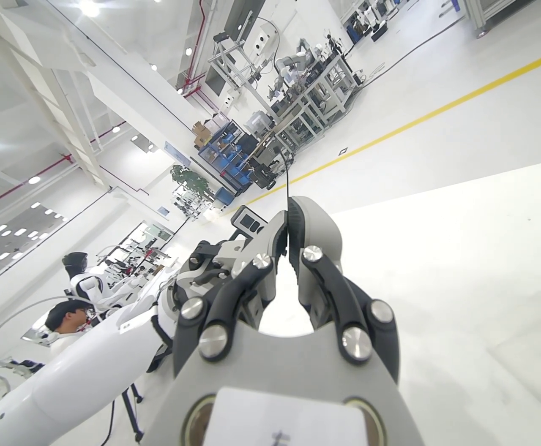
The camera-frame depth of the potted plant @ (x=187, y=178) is 5.42 meters.
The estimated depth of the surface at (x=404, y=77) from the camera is 2.71 meters.
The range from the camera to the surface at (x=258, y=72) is 3.95 meters.
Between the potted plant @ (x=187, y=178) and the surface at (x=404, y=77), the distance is 5.39 meters.
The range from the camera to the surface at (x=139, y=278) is 2.39 meters.
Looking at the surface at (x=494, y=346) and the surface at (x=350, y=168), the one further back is the surface at (x=350, y=168).
